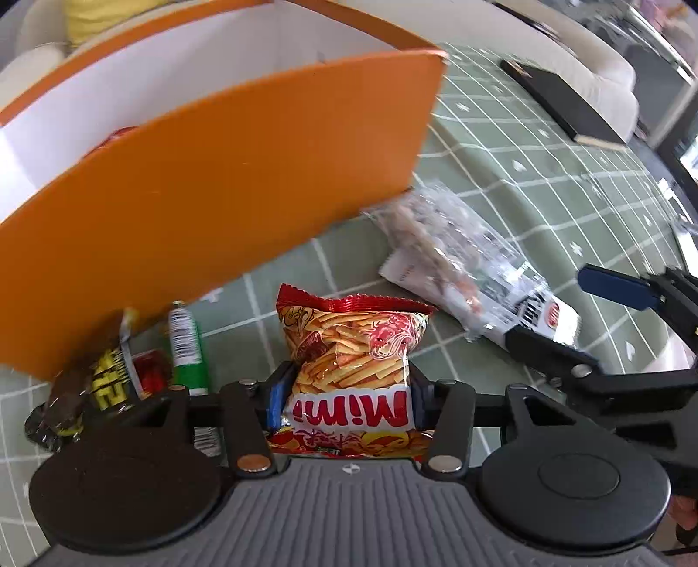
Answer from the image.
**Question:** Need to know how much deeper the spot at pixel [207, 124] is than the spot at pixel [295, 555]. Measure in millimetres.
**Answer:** 58

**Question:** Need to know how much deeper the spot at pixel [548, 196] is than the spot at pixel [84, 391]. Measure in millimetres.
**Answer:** 139

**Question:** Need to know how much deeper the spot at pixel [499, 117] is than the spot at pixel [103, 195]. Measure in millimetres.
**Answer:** 217

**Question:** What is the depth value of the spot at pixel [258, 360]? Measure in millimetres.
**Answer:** 168

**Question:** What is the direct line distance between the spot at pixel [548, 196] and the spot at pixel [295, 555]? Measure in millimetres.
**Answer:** 315

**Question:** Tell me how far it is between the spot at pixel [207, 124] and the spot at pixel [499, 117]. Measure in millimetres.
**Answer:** 334

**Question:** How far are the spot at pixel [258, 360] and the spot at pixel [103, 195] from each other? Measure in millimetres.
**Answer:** 114

